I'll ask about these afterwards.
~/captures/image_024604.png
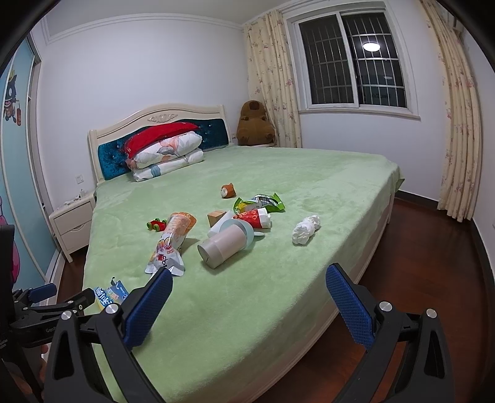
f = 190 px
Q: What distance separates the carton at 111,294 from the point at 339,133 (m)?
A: 2.325
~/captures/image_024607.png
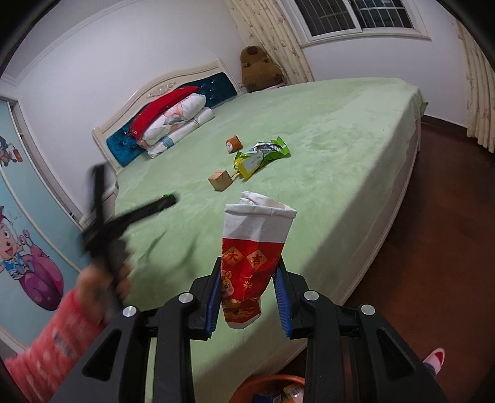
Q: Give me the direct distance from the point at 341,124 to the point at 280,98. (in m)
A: 0.751
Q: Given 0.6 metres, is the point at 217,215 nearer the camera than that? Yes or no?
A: Yes.
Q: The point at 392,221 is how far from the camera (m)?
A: 0.614
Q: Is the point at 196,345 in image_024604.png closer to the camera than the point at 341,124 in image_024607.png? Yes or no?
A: Yes.
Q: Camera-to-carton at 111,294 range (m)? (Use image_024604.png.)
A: 0.195
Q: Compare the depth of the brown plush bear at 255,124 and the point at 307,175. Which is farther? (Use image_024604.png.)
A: brown plush bear at 255,124
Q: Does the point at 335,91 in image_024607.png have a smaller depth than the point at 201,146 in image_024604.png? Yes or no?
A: Yes.
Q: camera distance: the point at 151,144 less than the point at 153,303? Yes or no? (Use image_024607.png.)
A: No.
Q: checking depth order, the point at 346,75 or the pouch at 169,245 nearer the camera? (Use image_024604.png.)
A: pouch at 169,245
